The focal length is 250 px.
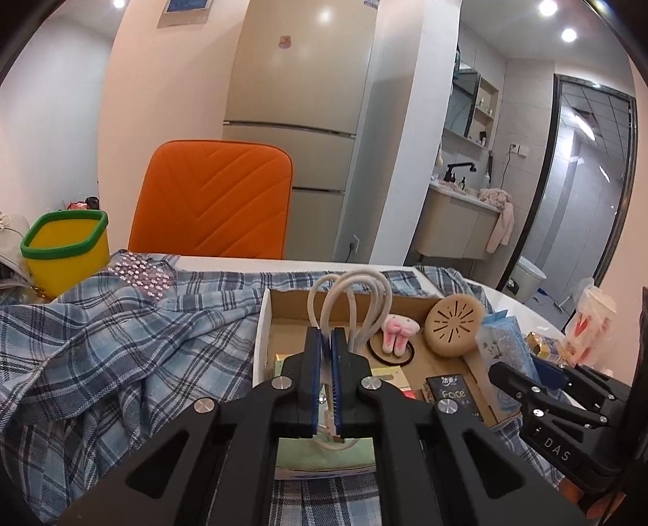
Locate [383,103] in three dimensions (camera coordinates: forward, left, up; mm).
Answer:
(1118, -336, 914)

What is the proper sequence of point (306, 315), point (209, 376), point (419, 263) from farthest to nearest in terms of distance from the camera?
point (419, 263), point (306, 315), point (209, 376)

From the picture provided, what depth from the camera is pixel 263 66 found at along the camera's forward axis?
655mm

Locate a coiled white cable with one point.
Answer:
(352, 295)

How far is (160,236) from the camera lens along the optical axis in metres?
0.43

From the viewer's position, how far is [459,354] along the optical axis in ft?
0.79

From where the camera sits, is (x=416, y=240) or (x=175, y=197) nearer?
(x=175, y=197)

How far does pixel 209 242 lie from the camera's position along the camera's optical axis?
1.417ft

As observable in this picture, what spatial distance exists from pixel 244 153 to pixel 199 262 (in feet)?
0.67

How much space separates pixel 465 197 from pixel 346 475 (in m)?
1.50

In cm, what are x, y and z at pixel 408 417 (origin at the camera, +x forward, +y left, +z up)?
(6.0, -2.5, -4.3)

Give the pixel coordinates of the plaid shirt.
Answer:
(101,344)

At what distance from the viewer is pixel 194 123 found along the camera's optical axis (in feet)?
3.52

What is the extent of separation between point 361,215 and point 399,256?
323mm

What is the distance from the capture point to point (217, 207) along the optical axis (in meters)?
0.41

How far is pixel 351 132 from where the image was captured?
0.88 meters

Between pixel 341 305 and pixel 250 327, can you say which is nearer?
pixel 250 327

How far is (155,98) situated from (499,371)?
167.8 centimetres

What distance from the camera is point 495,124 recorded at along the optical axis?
4.775ft
